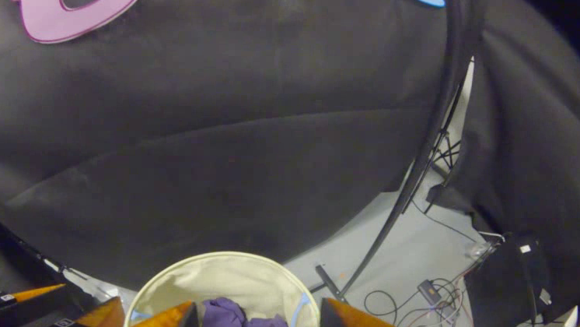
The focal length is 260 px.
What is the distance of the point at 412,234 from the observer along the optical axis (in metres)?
0.977

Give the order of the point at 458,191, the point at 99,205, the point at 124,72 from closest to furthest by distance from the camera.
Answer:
the point at 124,72
the point at 99,205
the point at 458,191

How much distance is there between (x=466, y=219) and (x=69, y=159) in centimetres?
154.6

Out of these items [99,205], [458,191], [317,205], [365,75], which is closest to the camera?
[99,205]

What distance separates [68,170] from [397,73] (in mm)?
748

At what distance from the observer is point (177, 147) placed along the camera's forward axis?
44.2 cm

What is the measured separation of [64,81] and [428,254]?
1.295m

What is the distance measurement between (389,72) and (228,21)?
1.228ft

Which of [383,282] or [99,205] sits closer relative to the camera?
[99,205]

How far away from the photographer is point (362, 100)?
540 mm

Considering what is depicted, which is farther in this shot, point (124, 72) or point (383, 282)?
point (383, 282)

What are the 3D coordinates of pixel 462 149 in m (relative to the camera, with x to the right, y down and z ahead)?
(0.750, -0.110, 0.895)

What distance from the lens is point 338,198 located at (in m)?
0.722

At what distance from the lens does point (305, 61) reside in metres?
0.447

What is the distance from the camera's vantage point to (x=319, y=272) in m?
0.811

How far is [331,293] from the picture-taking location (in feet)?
2.453

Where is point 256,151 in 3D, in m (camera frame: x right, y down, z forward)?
(-0.067, -0.029, 0.512)

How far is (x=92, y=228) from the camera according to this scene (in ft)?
1.351

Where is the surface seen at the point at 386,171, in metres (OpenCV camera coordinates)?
(0.311, 0.019, 0.757)

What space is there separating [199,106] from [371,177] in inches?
21.16

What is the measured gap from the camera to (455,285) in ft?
2.420

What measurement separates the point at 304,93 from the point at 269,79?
0.078m

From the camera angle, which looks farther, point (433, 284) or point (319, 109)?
point (433, 284)
